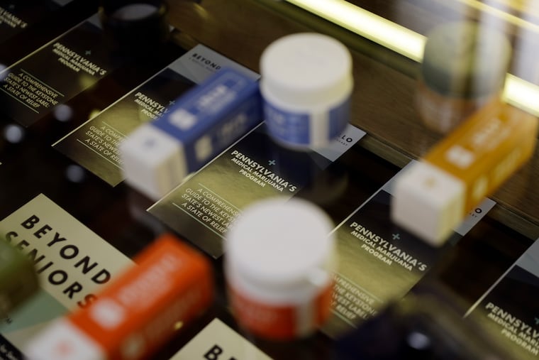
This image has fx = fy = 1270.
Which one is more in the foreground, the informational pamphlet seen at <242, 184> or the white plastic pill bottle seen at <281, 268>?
The white plastic pill bottle.
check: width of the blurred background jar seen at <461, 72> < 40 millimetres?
No.
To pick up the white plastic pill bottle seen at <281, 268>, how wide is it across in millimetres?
56 millimetres.
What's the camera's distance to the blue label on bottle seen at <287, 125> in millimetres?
700 millimetres.
